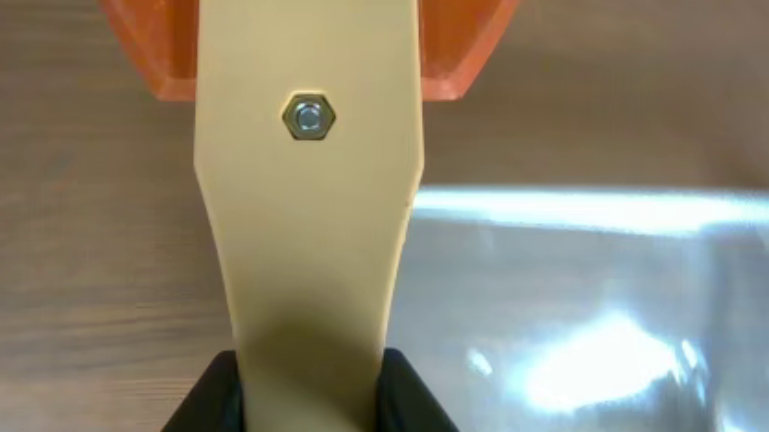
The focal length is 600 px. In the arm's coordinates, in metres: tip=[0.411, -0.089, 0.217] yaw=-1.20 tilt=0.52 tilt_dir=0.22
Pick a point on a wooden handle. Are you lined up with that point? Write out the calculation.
Wooden handle: pixel (307, 30)
Where the gripper would land: (309, 381)
Error right in the image ≈ -0.003 m
Error up in the image ≈ 0.050 m
Image right, in the arm's axes = (cos(yaw), sin(yaw)) = (cos(-1.20), sin(-1.20)) = (0.362, -0.932)
Image up, in the arm's axes = (-sin(yaw), cos(yaw)) = (0.932, 0.362)
Move = error right × image right + error up × image up = -0.003 × (0.362, -0.932) + 0.050 × (0.932, 0.362) = (0.046, 0.021) m
Goal = tip + move = (0.411, -0.089) + (0.046, 0.021) = (0.457, -0.068) m
Length of the move = √(0.046² + 0.021²) = 0.051 m
Lined up (within 0.02 m)? 0.051 ≥ 0.02, so no
